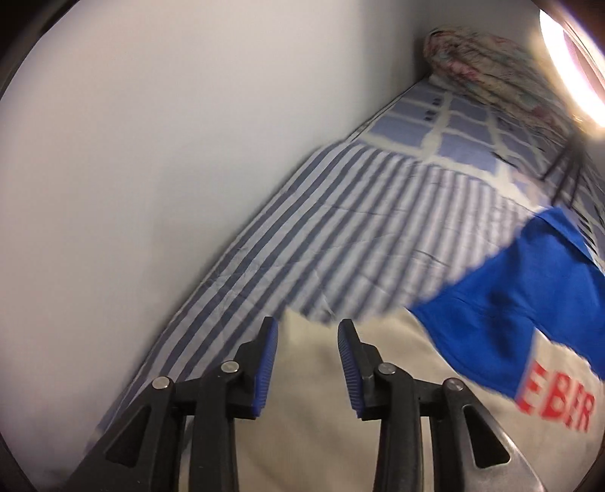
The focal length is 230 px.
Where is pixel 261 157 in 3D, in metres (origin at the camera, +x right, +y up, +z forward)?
(-0.055, 0.141, 0.299)

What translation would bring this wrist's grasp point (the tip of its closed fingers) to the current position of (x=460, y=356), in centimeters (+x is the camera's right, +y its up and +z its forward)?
(13.6, -4.7, 2.4)

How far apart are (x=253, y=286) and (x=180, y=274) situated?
10.3 centimetres

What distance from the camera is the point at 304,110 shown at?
0.315m

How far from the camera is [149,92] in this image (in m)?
0.144

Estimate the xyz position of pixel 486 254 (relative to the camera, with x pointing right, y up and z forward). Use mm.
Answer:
(229, 6, 220)

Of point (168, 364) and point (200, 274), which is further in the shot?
point (200, 274)

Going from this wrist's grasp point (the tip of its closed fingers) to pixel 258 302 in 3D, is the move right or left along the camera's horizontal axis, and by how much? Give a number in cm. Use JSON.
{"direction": "left", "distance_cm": 4.6}

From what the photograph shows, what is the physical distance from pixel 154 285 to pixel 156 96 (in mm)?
214

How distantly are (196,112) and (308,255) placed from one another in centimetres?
20.7

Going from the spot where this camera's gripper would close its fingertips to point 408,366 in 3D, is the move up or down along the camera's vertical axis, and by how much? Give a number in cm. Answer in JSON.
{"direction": "down", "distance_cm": 4.9}

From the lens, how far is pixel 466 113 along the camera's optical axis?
47.9cm

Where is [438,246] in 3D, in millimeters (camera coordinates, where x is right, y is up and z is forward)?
(160, 14, 237)

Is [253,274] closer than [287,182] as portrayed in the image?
Yes

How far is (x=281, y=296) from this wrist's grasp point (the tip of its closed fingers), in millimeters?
116

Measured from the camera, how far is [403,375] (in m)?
0.066

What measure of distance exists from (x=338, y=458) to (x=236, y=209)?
1.006 ft

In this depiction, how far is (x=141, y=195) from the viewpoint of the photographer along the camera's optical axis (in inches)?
7.57

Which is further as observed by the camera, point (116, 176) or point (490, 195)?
point (490, 195)

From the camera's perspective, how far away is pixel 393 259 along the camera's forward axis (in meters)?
0.240

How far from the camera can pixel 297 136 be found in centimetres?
33.2

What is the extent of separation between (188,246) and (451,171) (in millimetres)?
398

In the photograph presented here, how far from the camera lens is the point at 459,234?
0.240 metres

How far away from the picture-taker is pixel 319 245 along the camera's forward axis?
0.269 metres

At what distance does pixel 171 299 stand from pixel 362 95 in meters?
0.533
